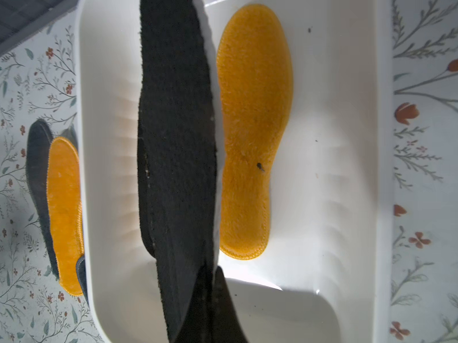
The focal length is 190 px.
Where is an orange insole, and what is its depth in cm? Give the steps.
Pixel: (63, 172)
Edge pixels: (60, 136), (69, 293)
Size in pixels = √((69 - 60)² + (293 - 136)²) = 157 px
Actual size ≈ 23.6 cm
Distance = focal length · actual size / size in pixels = 190 · 23.6 / 157 = 28.6 cm
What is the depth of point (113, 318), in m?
0.21
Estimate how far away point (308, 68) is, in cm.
17.3
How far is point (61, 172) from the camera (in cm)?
30.3
